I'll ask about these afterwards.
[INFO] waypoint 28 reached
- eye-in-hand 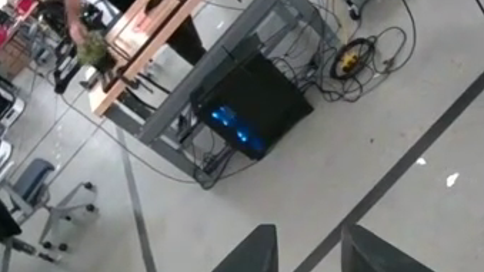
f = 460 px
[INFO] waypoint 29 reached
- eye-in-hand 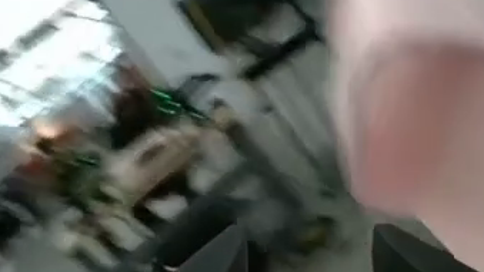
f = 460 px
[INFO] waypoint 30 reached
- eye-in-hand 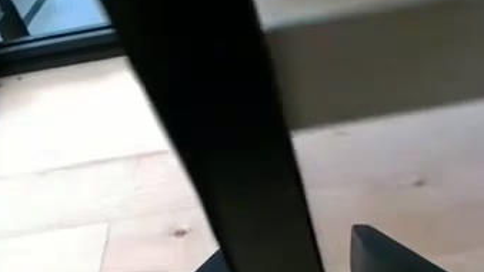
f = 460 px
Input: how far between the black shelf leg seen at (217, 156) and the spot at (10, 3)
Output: approximately 42 cm
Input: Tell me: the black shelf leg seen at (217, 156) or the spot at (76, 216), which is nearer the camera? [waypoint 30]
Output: the black shelf leg seen at (217, 156)
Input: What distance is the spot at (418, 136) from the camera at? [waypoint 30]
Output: approximately 23 cm
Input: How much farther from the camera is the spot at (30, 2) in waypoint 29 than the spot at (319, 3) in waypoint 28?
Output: 97 cm
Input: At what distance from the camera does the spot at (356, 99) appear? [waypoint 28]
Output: approximately 237 cm
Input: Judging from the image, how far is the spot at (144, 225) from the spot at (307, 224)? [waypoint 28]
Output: approximately 142 cm
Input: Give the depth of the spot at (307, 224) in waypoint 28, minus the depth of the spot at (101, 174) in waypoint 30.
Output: 184 cm
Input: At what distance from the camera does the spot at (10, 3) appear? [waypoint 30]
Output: approximately 41 cm
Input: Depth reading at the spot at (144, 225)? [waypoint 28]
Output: approximately 313 cm
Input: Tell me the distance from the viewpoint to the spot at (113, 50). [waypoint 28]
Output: approximately 265 cm
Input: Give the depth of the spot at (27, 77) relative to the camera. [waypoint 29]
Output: approximately 397 cm
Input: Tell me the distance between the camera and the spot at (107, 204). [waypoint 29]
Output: approximately 272 cm
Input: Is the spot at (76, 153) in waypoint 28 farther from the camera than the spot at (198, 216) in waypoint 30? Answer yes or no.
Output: yes
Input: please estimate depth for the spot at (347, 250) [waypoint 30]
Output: approximately 19 cm
